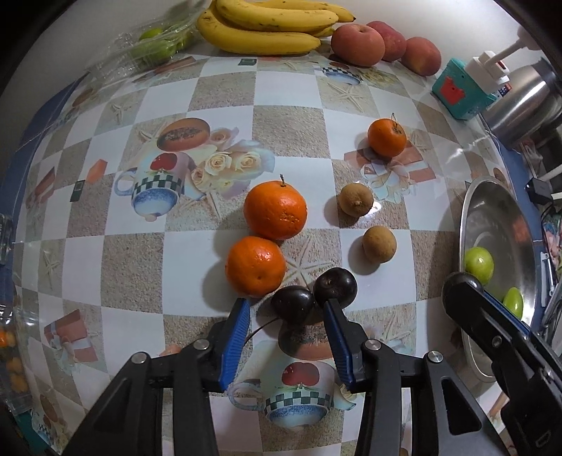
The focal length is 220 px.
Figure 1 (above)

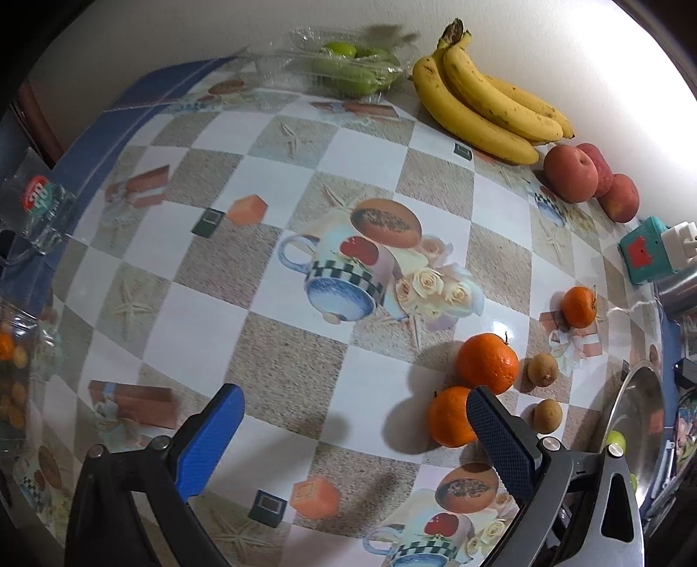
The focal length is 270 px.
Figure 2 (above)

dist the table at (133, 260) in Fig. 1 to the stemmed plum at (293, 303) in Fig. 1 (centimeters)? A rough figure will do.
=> 13cm.
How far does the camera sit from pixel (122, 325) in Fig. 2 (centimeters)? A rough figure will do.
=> 14cm.
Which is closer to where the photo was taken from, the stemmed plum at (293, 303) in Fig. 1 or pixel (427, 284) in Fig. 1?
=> The stemmed plum at (293, 303) in Fig. 1.
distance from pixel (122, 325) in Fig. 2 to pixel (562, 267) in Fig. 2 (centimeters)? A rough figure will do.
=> 38cm.
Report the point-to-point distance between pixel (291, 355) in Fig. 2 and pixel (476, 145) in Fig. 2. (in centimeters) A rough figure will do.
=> 26cm.
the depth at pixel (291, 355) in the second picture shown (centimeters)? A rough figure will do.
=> 15cm.
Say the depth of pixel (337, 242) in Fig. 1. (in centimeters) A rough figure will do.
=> 15cm.
